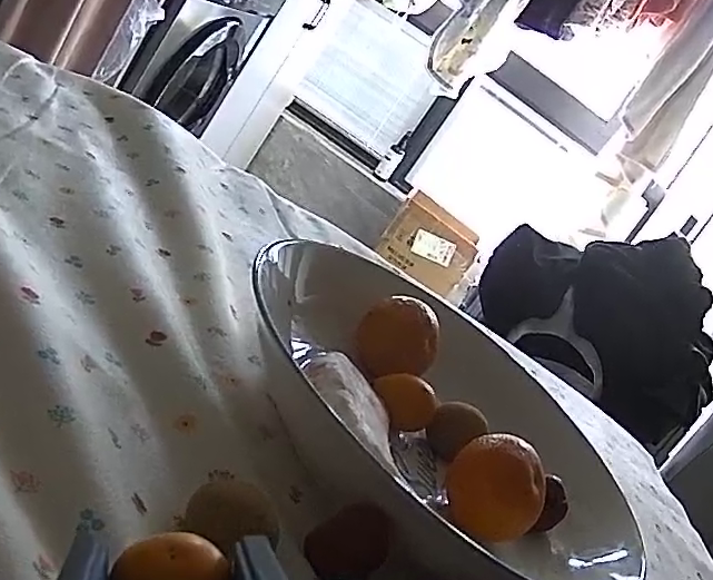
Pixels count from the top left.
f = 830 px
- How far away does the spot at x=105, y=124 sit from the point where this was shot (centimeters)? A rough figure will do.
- 47 centimeters
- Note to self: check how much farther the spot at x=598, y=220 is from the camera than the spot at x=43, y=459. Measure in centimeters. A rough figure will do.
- 195 centimeters
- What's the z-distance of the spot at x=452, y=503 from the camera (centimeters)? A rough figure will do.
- 31 centimeters
